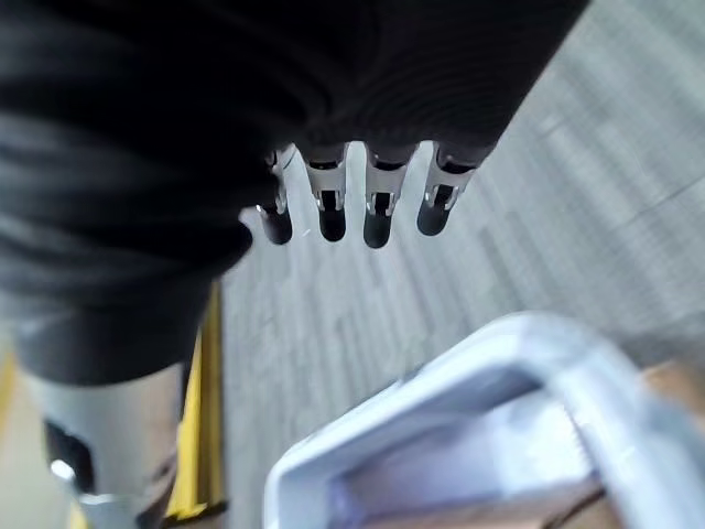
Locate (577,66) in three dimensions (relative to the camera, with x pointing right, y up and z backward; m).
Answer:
(0.484, 0.426, -0.692)

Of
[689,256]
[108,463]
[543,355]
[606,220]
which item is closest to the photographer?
[108,463]

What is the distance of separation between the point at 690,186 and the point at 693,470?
0.629 meters

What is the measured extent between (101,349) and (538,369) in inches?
9.12

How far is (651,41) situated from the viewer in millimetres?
593

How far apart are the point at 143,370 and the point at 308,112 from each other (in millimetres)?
58

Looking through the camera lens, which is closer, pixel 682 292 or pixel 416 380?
pixel 416 380

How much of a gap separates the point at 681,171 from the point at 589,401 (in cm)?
62.2

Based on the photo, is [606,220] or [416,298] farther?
[416,298]

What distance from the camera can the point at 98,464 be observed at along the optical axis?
0.077 meters

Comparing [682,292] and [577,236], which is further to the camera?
[577,236]

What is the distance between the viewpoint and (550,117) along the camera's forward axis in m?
0.735

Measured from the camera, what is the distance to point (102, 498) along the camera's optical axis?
0.087m

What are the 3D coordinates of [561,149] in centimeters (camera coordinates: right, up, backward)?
(46.2, 26.9, -71.4)

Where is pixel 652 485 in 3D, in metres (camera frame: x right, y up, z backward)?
(0.133, -0.085, -0.143)

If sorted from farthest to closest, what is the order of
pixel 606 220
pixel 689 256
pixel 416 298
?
pixel 416 298 > pixel 606 220 > pixel 689 256

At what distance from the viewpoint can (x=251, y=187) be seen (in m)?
0.062

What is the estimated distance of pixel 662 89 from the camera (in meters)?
0.582

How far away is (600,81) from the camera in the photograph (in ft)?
2.160

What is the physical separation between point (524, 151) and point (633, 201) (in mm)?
243

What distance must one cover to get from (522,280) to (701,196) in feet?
1.011

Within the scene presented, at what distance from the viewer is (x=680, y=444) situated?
151 millimetres

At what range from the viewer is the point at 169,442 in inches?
3.60
